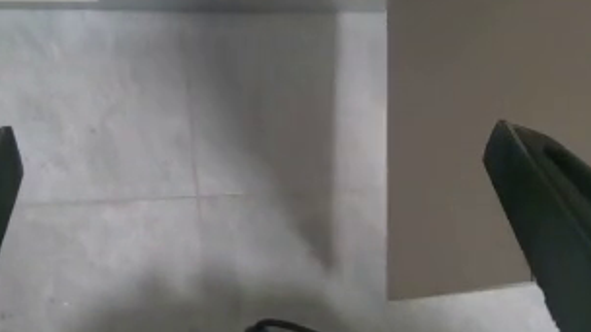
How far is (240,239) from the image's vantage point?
81.4 cm

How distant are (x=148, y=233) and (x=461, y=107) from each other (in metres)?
0.396

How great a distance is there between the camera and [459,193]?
28.85 inches

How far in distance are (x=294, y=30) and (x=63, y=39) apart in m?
0.326

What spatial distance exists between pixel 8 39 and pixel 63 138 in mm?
148

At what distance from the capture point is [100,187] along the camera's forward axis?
2.522 feet

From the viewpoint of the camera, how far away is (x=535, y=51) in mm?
629

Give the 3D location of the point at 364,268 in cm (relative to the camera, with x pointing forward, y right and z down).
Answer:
(86.1, 8.8, 13.6)

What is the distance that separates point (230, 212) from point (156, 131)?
14.3 centimetres

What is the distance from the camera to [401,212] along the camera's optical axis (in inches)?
33.28

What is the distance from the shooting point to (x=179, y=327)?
75.9 centimetres

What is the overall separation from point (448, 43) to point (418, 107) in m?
0.090

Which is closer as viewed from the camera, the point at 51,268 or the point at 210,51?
the point at 51,268

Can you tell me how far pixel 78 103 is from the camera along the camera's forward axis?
785 millimetres

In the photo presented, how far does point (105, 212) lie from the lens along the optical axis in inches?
30.07

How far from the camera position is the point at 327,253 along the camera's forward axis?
84.9 centimetres

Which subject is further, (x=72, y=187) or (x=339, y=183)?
(x=339, y=183)

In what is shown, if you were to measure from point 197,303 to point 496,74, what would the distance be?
0.428m

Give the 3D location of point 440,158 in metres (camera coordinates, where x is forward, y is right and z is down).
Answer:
(0.766, 0.165, -0.010)

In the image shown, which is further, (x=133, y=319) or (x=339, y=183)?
(x=339, y=183)

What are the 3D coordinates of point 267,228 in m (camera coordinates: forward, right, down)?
(0.830, -0.039, 0.080)
